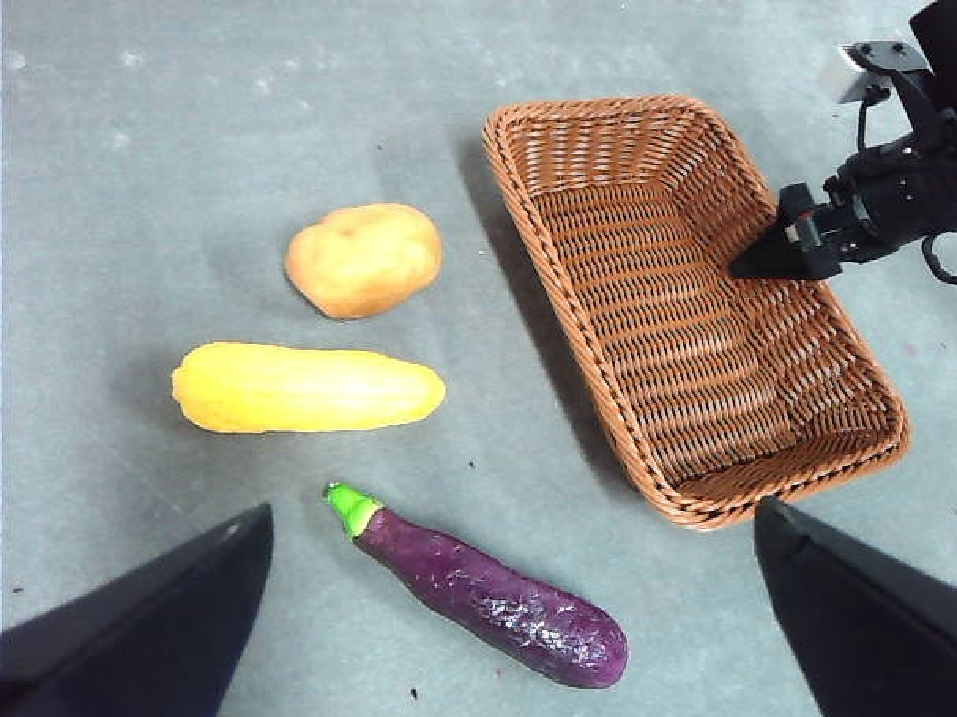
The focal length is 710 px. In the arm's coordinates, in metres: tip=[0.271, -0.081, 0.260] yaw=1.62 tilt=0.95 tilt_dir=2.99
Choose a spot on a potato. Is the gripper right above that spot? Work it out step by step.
Potato: pixel (364, 259)
Where the gripper would land: (375, 712)
Offset right in the image ~ -0.034 m
Offset up in the image ~ 0.216 m
Image right, in the arm's axes = (cos(yaw), sin(yaw)) = (cos(1.62), sin(1.62)) = (-0.049, 0.999)
Image up, in the arm's axes = (-sin(yaw), cos(yaw)) = (-0.999, -0.049)
Move = offset right * image right + offset up * image up = -0.034 * (-0.049, 0.999) + 0.216 * (-0.999, -0.049) = (-0.214, -0.045) m
New position = tip + move = (0.271, -0.081) + (-0.214, -0.045) = (0.057, -0.126) m
Distance to move = sqrt((-0.214)**2 + (-0.045)**2) = 0.219 m
Lined up (within 0.02 m)? 0.219 >= 0.02, so no
